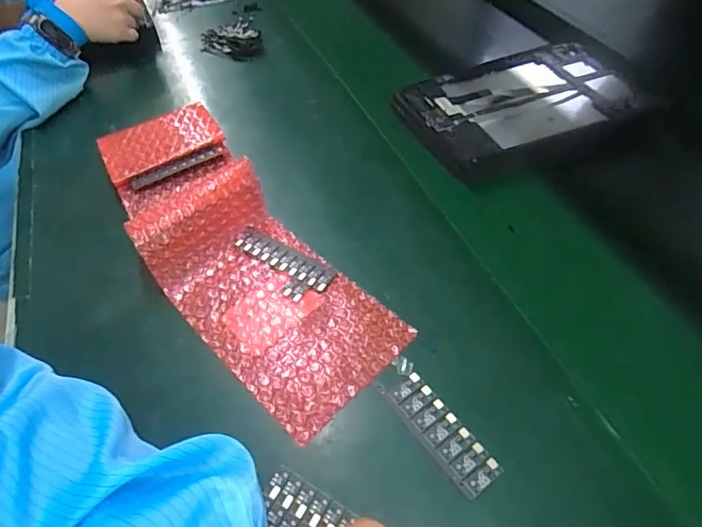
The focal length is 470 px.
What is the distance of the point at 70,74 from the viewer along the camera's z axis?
0.558 metres

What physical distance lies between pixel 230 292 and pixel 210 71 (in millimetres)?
402

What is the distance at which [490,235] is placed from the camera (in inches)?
21.93

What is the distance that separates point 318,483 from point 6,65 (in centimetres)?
57.3

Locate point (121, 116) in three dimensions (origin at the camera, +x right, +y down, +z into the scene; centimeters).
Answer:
(-28.2, -18.0, 56.0)

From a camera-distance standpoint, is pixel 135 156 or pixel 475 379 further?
pixel 135 156

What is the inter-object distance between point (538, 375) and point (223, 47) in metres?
0.572

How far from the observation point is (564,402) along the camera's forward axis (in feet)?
1.069

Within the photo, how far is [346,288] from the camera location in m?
0.383

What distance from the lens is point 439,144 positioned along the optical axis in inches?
18.92

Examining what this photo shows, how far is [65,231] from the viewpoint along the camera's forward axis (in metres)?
0.441

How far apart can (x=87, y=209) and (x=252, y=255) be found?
0.187 metres

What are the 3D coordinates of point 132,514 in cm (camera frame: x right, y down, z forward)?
(-10.6, 12.1, 22.0)

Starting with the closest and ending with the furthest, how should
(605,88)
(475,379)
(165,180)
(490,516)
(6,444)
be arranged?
(6,444), (490,516), (475,379), (165,180), (605,88)

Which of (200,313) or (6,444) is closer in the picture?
(6,444)

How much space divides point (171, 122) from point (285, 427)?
359 millimetres

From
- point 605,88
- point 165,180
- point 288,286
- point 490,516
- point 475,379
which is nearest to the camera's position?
point 490,516

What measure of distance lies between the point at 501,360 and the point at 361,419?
0.369 ft

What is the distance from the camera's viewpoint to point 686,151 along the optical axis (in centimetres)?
48.7

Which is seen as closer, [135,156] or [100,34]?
[135,156]

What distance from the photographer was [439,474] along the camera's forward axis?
0.299 meters

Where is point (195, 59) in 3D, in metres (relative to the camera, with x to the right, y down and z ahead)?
(-0.220, -0.288, 0.651)

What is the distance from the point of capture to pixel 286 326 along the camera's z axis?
36.5 cm
